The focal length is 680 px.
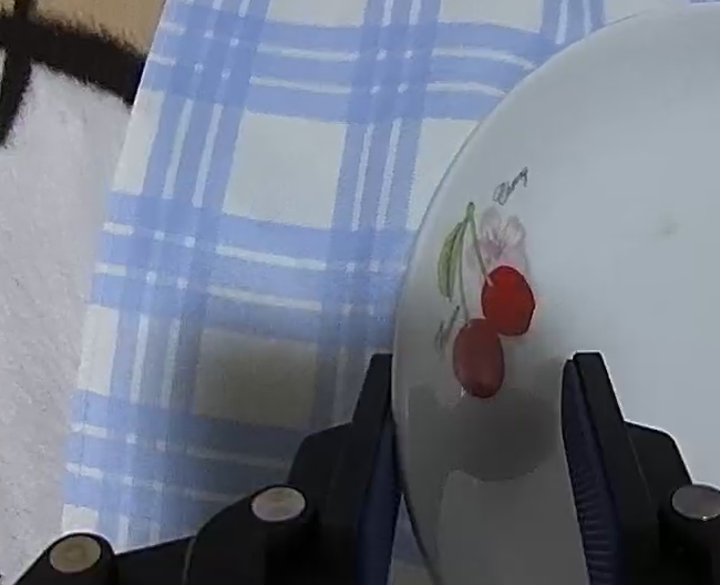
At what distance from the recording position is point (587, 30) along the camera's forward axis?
0.569 ft

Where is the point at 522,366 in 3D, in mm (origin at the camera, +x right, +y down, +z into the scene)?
(33, 15, 136)

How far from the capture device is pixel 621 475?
0.281ft

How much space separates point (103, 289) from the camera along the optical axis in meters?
0.164

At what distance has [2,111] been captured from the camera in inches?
7.17

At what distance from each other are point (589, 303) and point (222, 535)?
9.5 centimetres

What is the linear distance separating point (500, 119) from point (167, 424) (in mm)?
105

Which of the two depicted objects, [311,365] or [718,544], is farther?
[311,365]

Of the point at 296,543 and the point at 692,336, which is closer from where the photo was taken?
the point at 296,543

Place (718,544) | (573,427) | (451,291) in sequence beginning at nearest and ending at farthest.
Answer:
(718,544) → (573,427) → (451,291)

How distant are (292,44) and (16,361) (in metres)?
0.115

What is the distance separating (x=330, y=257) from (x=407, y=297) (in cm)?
5.3

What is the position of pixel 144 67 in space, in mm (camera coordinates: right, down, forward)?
(-62, -60, 177)

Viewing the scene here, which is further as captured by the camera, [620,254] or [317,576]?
[620,254]

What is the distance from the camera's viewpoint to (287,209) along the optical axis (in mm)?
172

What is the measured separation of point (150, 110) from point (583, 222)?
0.377 feet

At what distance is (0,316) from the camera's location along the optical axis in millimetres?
170

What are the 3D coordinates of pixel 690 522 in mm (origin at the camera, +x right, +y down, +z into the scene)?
(38, 29, 73)

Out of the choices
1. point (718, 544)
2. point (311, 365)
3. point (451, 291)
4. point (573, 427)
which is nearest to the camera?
point (718, 544)

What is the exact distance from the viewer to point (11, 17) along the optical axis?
186 millimetres

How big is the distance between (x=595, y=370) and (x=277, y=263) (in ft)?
0.284

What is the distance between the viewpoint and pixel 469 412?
12.7 cm

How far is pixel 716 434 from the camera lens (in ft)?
0.450
